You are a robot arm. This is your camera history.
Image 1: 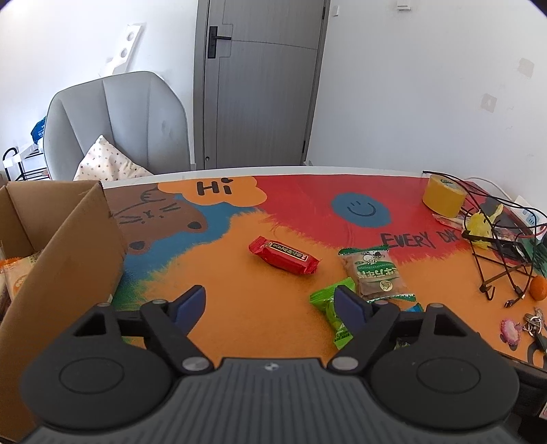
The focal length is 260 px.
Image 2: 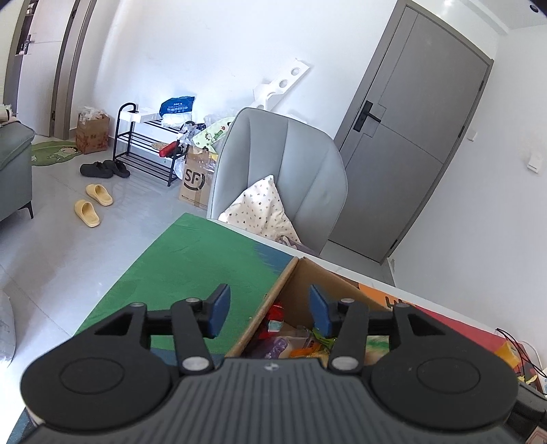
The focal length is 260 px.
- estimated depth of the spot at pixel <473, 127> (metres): 1.240
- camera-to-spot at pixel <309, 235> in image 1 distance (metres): 0.292
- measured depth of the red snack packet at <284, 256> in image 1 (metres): 0.234
